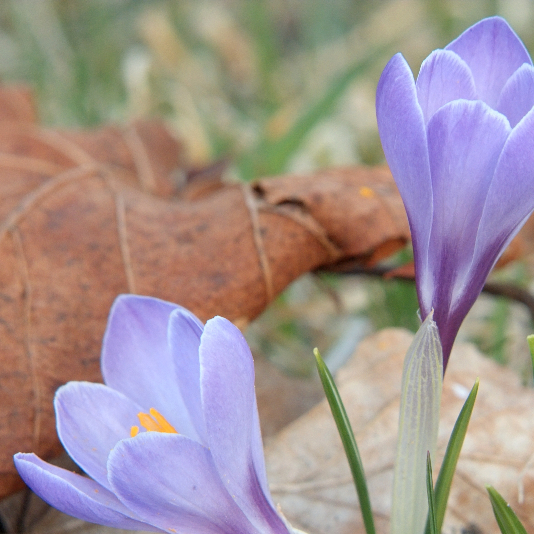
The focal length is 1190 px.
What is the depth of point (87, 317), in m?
0.190
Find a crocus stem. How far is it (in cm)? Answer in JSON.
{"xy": [413, 450], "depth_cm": 15.6}
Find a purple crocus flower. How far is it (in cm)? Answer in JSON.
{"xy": [470, 158], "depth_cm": 13.9}
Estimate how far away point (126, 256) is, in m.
0.197
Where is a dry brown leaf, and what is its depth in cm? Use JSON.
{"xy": [341, 522], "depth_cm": 18.1}
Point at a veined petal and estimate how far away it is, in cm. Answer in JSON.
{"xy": [407, 153], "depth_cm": 14.1}
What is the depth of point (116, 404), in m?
0.159
